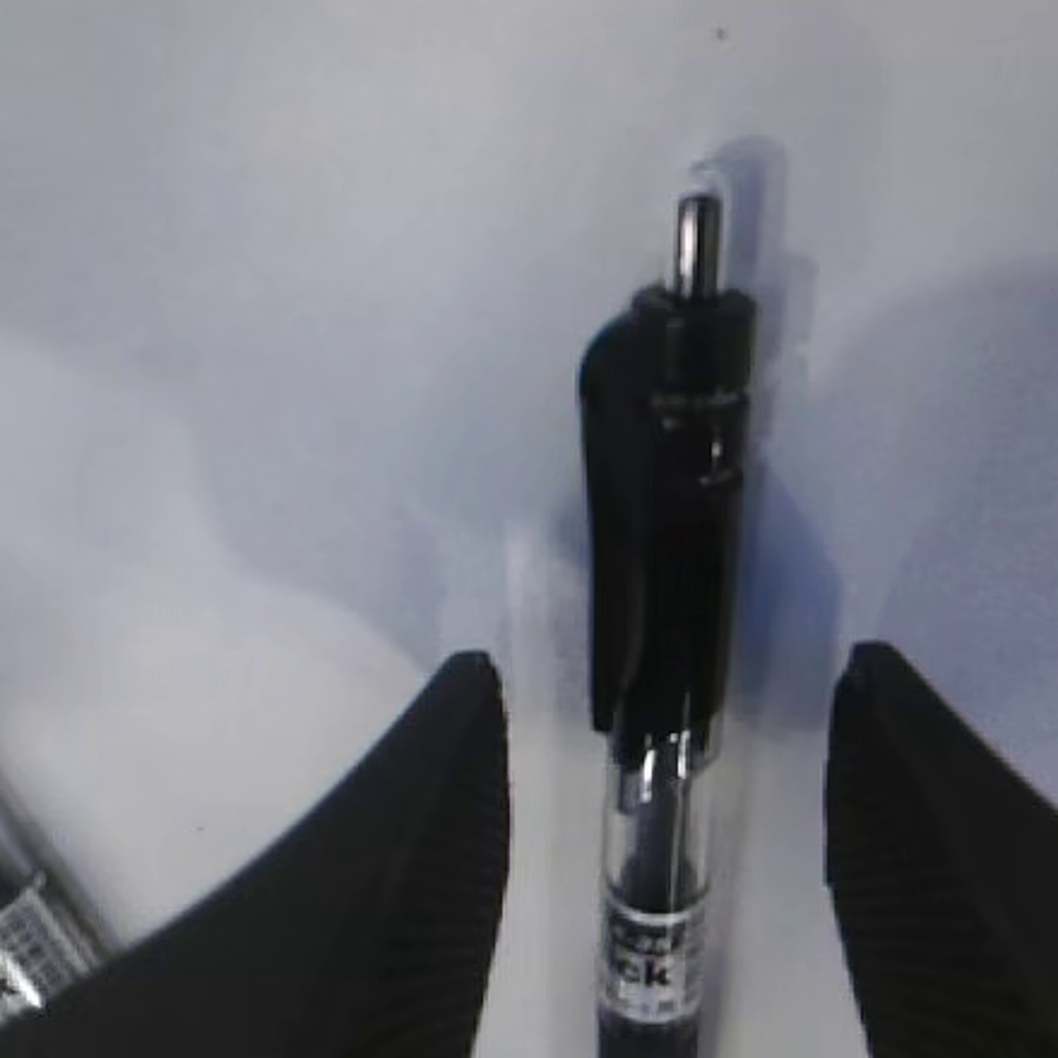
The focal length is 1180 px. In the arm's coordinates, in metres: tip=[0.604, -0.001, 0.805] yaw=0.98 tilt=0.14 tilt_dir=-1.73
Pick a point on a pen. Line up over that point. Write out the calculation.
Pen: pixel (669, 626)
Spot straight below the gripper: (659, 682)
Gap right in the picture ~ 0.001 m
Gap up in the picture ~ 0.009 m
Picture right, in the arm's axes = (cos(yaw), sin(yaw)) = (cos(0.98), sin(0.98)) = (0.557, 0.830)
Picture up, in the arm's axes = (-sin(yaw), cos(yaw)) = (-0.830, 0.557)
Move = gap right * picture right + gap up * picture up = 0.001 * (0.557, 0.830) + 0.009 * (-0.830, 0.557) = (-0.007, 0.006) m
Target = tip + move = (0.604, -0.001) + (-0.007, 0.006) = (0.597, 0.005) m
Length of the move = sqrt((-0.007)**2 + 0.006**2) = 0.009 m
Lined up before the move (within 0.02 m)? 0.009 < 0.02, so yes
